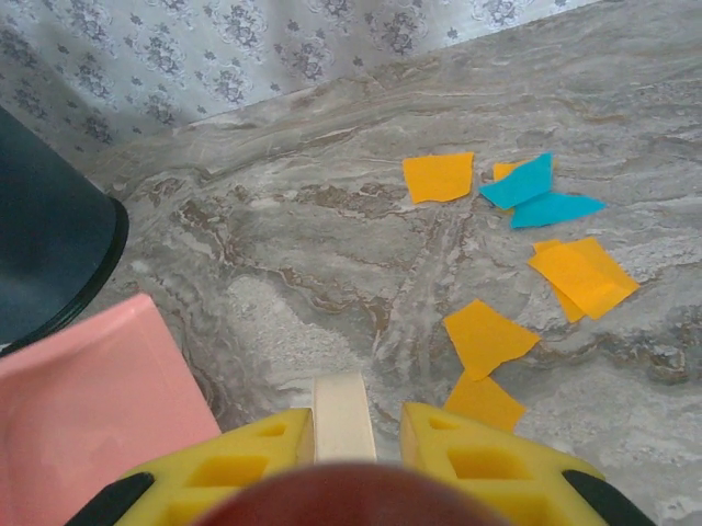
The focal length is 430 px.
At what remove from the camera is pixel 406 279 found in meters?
0.345

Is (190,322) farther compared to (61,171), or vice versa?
(61,171)

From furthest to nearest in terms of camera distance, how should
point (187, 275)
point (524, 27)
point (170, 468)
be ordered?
point (524, 27), point (187, 275), point (170, 468)

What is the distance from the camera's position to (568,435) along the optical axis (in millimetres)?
248

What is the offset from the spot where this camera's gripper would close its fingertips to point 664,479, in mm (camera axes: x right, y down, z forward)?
(162, 78, 129)

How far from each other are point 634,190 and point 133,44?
1.866 ft

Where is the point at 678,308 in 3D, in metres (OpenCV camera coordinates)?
(0.204, 0.028, 0.265)

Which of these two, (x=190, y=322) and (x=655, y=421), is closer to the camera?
(x=655, y=421)

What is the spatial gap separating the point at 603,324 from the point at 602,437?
71 millimetres

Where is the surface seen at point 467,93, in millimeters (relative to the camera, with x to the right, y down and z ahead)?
(121, -178, 447)

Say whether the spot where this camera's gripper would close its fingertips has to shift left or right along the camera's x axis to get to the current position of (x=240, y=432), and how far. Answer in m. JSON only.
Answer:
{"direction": "left", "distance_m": 0.021}

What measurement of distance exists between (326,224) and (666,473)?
30.6 centimetres

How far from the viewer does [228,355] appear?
36.4 centimetres

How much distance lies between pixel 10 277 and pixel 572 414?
19.39 inches

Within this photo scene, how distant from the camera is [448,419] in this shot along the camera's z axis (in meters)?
0.082

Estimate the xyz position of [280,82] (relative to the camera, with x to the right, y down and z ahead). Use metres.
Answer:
(-0.095, -0.237, 0.560)

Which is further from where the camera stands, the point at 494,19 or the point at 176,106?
the point at 176,106

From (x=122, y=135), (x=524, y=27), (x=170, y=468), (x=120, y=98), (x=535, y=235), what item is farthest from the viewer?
(x=122, y=135)

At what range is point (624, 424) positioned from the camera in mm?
241

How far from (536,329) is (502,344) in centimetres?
2.5

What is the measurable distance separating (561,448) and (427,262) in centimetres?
16.1

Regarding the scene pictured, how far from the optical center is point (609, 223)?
0.313 meters

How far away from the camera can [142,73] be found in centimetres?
55.8

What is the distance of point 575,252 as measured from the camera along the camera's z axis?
308 mm

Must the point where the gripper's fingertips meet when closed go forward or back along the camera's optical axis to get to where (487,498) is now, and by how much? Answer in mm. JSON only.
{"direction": "back", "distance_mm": 35}

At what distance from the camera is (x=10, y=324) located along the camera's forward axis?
43.6cm

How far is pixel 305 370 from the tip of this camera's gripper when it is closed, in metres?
0.245
